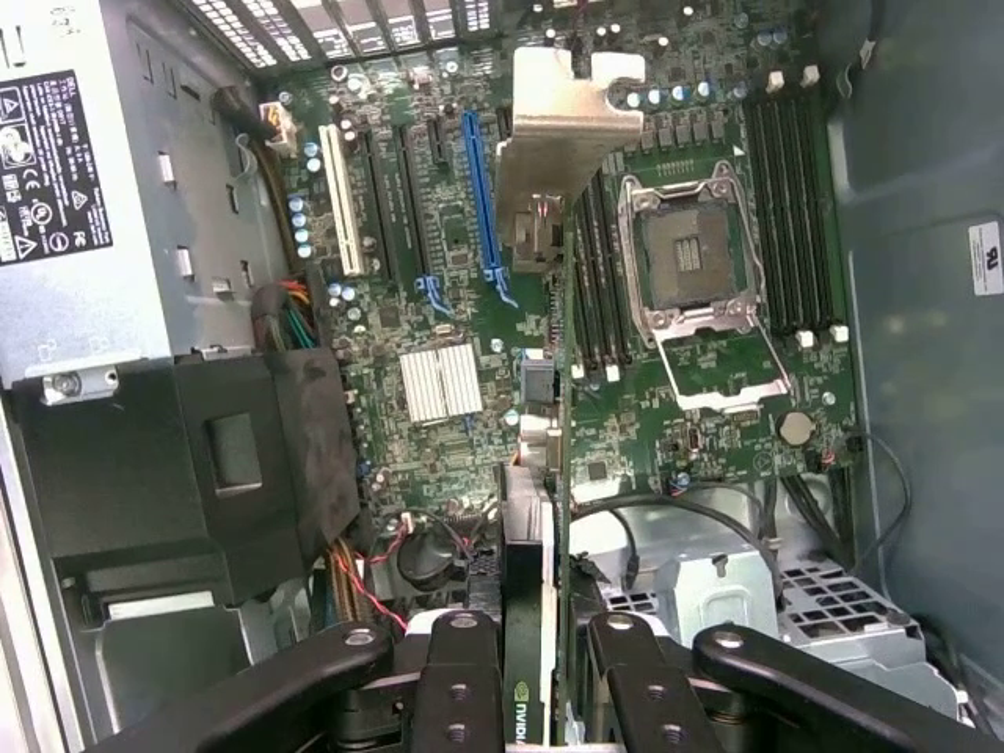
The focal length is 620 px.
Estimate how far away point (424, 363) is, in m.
0.368
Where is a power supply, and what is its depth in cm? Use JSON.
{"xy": [94, 189], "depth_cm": 22.6}
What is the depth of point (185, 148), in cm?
27.0
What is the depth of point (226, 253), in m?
0.294
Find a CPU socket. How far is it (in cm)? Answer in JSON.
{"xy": [698, 259], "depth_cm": 36.6}
